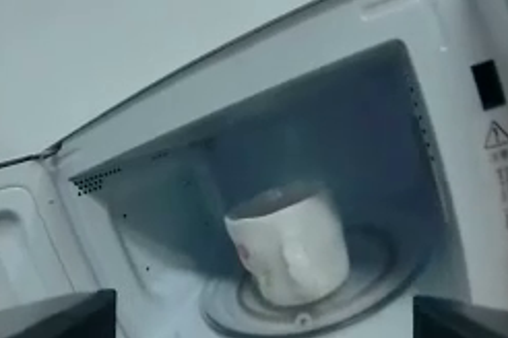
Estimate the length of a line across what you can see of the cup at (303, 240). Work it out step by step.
True size: about 8.9 cm
Edges: (244, 268), (341, 223)
Apparent size = sqrt((341 - 244)^2 + (268 - 223)^2) = 107 px
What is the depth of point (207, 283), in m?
0.36
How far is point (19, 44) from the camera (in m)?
0.42
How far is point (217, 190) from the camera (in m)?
0.48
